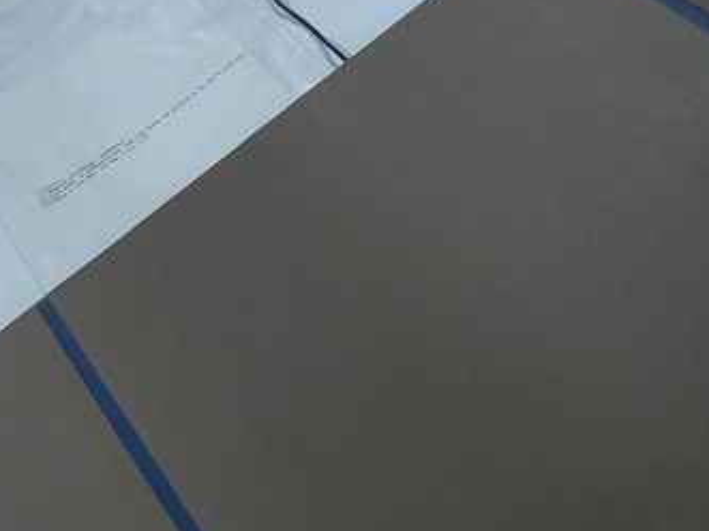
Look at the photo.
So how far away from us is the spot at (433, 287) in this picture?
=> Approx. 55.1 centimeters
So how far away from us is the spot at (315, 253) in this picture?
=> Approx. 58.0 centimeters
So how far away from us is the spot at (697, 56) in this picture?
=> Approx. 58.6 centimeters
So how far away from us is the spot at (431, 206) in this picture?
=> Approx. 57.7 centimeters
So how far away from us is the spot at (9, 448) in this picture?
=> Approx. 56.0 centimeters
So how far away from us is the spot at (243, 105) in this picture?
=> Approx. 79.5 centimeters
